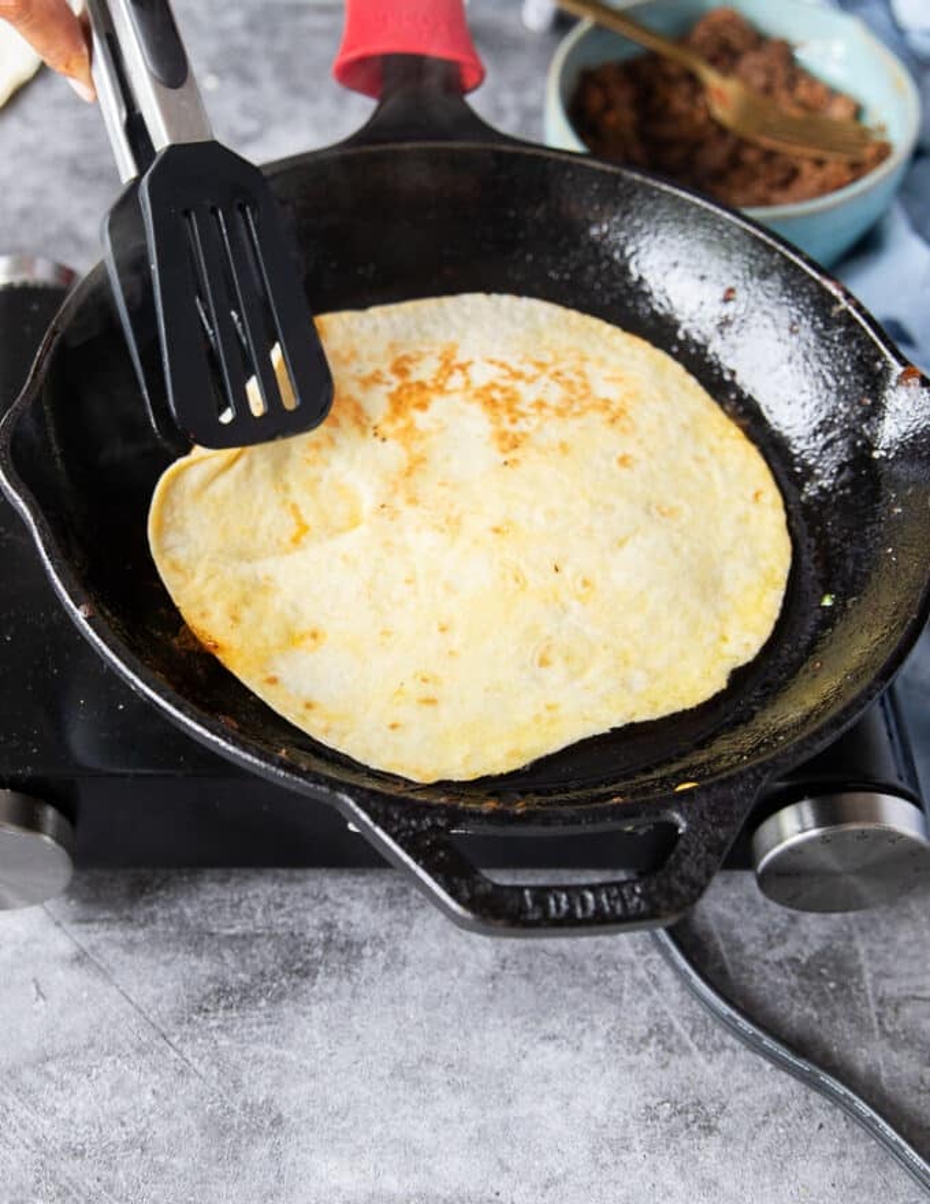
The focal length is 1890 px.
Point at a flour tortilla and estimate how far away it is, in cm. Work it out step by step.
Location: (483, 541)
Edges: (160, 573), (784, 513)
Span in pixels = sqrt((784 - 160)**2 + (573 - 513)**2) = 627 px
Actual span ~ 20.5 cm
Depth = focal length * actual span / span in pixels = 1890 * 20.5 / 627 = 61.8 cm
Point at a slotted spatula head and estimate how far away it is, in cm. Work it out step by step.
Location: (230, 301)
Edges: (189, 142), (266, 441)
Span in pixels = sqrt((266 - 189)**2 + (441 - 142)**2) = 309 px
Actual span ~ 9.9 cm
Depth = focal length * actual span / span in pixels = 1890 * 9.9 / 309 = 60.6 cm
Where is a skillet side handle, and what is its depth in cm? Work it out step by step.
Location: (565, 902)
Edges: (397, 865), (721, 861)
Span in pixels = sqrt((721 - 397)**2 + (865 - 861)**2) = 324 px
Actual span ~ 8.7 cm
Depth = focal length * actual span / span in pixels = 1890 * 8.7 / 324 = 50.8 cm
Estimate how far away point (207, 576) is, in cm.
60.4
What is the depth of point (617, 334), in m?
0.688
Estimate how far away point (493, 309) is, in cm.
68.9
